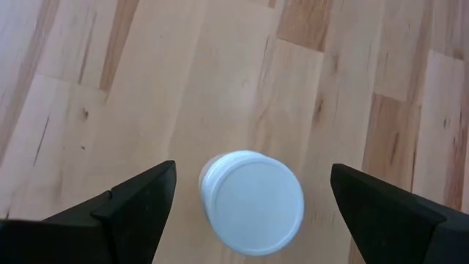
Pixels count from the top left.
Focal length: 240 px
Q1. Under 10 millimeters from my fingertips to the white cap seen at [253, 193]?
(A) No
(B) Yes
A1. A

